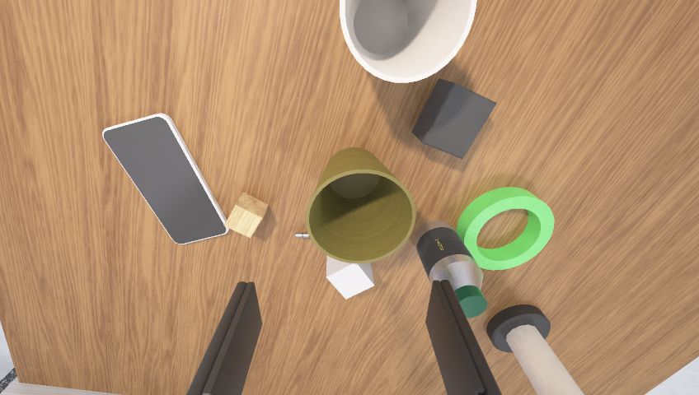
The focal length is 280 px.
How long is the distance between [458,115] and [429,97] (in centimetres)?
4.2

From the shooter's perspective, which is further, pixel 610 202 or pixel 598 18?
pixel 610 202

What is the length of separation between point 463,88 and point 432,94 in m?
0.039

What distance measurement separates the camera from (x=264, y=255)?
35.9 centimetres

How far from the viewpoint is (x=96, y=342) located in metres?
0.419

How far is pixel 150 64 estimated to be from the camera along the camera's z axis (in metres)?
0.253

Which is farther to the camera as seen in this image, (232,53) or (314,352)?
(314,352)

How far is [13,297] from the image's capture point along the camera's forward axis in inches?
14.58

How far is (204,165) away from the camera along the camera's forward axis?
0.984 ft

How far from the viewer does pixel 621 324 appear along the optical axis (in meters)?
0.463

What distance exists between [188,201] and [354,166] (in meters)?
0.205

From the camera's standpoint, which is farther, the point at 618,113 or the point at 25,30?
the point at 618,113

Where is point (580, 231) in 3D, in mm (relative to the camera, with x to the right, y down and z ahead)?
(302, 45, 368)

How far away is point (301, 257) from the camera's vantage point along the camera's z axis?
1.193 feet

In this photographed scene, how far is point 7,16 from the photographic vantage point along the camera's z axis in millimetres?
232

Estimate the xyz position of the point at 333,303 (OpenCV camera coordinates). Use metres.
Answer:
(-0.023, 0.153, 0.406)

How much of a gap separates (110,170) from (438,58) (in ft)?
1.104
